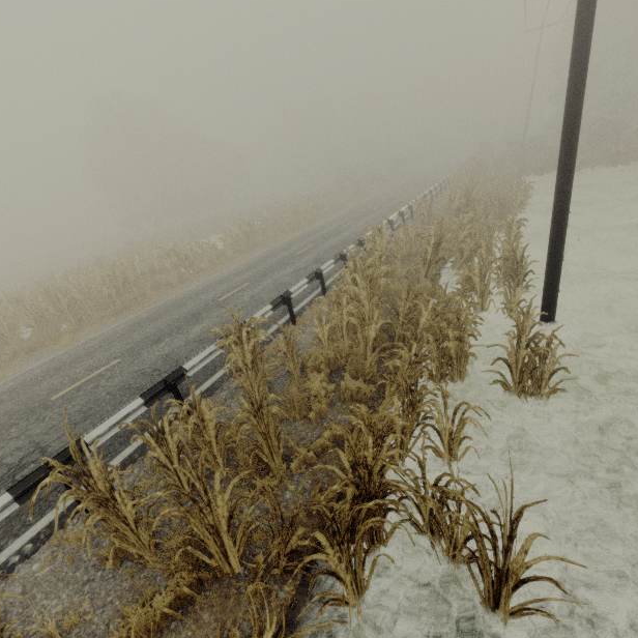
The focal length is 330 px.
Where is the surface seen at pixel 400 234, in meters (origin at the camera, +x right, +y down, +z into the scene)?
(3.10, -3.22, 12.76)

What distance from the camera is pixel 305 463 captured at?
492 cm

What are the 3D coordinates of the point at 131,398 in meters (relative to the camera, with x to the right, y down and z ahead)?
(-4.12, 1.73, 7.18)

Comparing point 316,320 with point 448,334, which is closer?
point 448,334

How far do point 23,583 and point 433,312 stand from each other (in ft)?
24.1

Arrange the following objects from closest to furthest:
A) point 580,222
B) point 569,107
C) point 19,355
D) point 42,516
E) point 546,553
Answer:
1. point 546,553
2. point 42,516
3. point 569,107
4. point 19,355
5. point 580,222

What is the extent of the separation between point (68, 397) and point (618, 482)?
10365 mm

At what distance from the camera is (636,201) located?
16.9 metres

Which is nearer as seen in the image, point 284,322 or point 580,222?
point 284,322

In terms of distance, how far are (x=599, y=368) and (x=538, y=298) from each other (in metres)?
3.61

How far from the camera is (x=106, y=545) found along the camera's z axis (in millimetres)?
4303

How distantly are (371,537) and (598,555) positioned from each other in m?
2.49

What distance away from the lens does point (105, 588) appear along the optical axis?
3794mm

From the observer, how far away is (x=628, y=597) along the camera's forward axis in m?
3.29

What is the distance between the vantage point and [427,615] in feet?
11.3

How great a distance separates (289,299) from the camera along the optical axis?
9.11 m

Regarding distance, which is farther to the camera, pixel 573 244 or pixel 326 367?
pixel 573 244

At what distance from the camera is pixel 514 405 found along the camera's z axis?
5781 millimetres

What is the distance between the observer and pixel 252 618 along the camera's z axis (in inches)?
118

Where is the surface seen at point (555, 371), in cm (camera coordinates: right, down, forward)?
(376, 83, 529)

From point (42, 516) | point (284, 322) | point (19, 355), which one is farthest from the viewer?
point (19, 355)

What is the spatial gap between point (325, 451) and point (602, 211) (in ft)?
63.5

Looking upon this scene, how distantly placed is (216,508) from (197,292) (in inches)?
485
